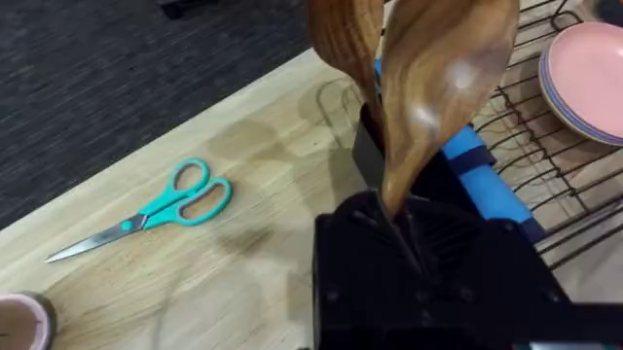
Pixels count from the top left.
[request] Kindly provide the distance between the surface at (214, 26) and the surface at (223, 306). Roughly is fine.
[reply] 153 cm
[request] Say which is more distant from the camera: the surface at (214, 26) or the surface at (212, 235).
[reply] the surface at (214, 26)
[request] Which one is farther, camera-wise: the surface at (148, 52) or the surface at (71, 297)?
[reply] the surface at (148, 52)
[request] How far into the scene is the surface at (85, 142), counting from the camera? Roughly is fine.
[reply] 139 cm
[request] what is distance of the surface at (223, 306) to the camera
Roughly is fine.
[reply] 38 cm
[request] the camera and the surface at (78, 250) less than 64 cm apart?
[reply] yes
